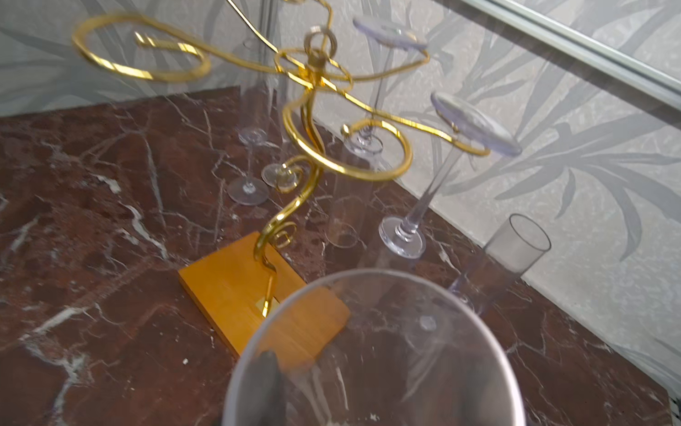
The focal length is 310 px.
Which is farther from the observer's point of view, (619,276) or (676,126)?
(619,276)

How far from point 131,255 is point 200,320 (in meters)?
0.132

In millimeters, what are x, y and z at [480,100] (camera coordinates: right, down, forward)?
(283, -211, 585)

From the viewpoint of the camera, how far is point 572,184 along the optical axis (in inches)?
21.11

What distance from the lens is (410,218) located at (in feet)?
0.856

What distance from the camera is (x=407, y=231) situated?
0.264m

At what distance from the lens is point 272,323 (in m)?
0.077

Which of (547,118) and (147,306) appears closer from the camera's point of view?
(147,306)

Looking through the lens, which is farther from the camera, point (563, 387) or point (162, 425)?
point (563, 387)

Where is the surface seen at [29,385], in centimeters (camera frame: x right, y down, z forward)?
(-29.3, 15.2, 33.1)

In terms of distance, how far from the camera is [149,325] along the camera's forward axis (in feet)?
1.282

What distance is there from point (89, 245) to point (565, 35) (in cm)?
74.3

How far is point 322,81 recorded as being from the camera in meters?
0.218

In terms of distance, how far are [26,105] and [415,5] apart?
75.9 cm

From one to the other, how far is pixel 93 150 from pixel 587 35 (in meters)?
0.830

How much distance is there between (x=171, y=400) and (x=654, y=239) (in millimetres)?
741

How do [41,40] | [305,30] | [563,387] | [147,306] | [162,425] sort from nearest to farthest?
[162,425] → [147,306] → [563,387] → [41,40] → [305,30]

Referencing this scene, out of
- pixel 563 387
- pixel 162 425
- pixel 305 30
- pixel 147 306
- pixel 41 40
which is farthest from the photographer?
pixel 305 30

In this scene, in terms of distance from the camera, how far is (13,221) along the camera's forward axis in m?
0.435

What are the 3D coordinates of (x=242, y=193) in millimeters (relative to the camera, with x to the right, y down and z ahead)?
(-173, -34, 572)

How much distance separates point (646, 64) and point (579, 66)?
86 millimetres

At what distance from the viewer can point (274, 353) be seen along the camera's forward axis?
80 mm

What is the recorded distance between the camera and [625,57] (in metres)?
0.410
